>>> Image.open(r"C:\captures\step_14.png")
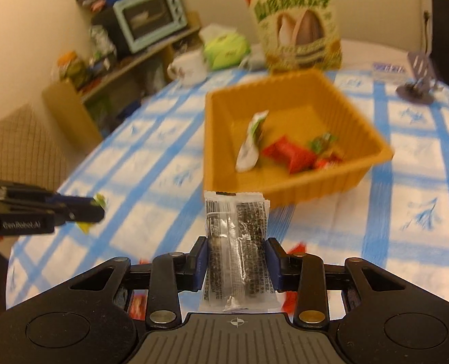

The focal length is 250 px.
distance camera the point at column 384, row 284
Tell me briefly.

The point at column 384, row 284 sits about 0.068 m away.

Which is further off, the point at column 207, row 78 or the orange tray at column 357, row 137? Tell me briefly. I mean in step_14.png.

It's the point at column 207, row 78.

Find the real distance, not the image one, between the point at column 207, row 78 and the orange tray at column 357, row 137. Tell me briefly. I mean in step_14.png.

Estimated: 0.526 m.

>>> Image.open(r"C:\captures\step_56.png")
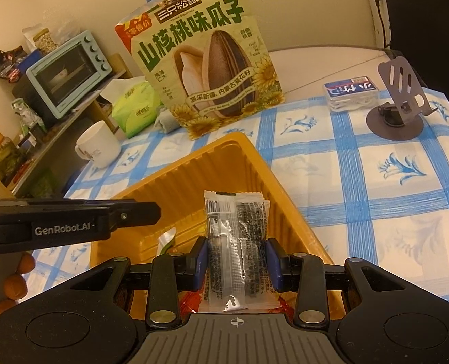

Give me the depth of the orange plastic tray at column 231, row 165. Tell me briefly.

Around 0.306 m.

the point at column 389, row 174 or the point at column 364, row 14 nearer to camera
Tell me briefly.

The point at column 389, row 174, it seems.

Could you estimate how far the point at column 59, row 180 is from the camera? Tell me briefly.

1.198 m from the camera.

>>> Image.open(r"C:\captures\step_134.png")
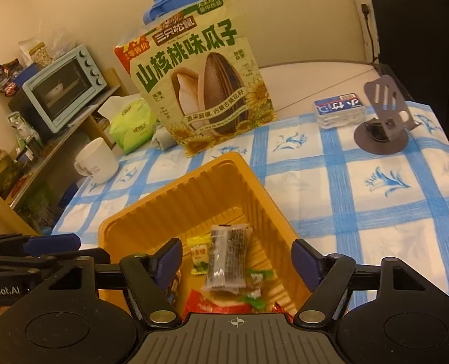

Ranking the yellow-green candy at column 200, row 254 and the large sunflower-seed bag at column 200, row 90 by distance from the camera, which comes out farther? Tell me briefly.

The large sunflower-seed bag.

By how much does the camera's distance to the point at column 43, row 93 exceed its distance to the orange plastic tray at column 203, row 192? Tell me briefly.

That's about 0.579 m.

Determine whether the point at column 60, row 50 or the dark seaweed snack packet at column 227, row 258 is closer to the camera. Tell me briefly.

The dark seaweed snack packet at column 227, row 258 is closer to the camera.

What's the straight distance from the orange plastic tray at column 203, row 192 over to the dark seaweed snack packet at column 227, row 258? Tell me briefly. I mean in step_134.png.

Just about 0.100 m.

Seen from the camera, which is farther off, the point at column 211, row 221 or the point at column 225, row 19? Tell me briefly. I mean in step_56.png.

The point at column 225, row 19, it's more distant.

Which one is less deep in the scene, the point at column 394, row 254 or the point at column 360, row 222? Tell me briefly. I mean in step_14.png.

The point at column 394, row 254 is closer.

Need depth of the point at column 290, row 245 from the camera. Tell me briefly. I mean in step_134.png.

I'd estimate 0.201 m.

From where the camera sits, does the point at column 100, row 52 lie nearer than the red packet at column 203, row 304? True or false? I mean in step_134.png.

False.

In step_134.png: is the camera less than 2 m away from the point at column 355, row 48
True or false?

True.

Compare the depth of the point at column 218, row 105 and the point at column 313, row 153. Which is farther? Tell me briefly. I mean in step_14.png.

The point at column 218, row 105, by depth.

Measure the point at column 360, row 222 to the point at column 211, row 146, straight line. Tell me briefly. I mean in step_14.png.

roughly 0.208 m

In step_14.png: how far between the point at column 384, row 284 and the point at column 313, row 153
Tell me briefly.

Straight line: 0.288 m.

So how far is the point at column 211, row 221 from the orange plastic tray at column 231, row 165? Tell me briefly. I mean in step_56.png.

~0.165 m

